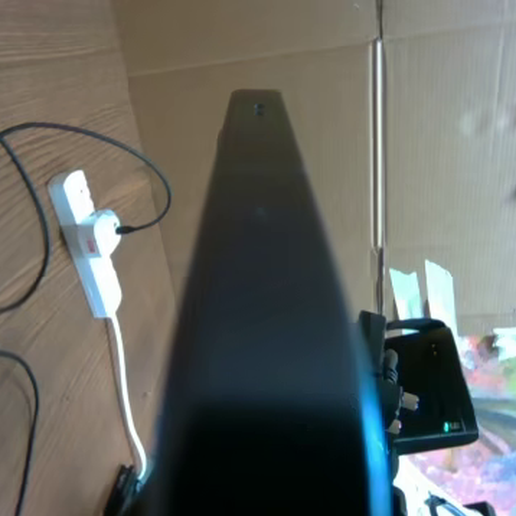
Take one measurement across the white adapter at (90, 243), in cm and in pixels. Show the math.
True size ≈ 6.6 cm
Endpoints: (69, 251), (118, 233)
Size in the image = √((118 - 69)² + (251 - 233)²) = 52 px
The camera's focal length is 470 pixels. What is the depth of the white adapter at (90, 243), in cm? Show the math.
Depth = focal length · true size / size in the image = 470 · 6.6 / 52 = 59.7 cm
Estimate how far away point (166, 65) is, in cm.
84.3
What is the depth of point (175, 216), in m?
0.96
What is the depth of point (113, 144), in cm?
76.4
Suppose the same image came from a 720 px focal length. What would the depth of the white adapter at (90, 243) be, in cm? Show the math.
Depth = focal length · true size / size in the image = 720 · 6.6 / 52 = 91.4 cm
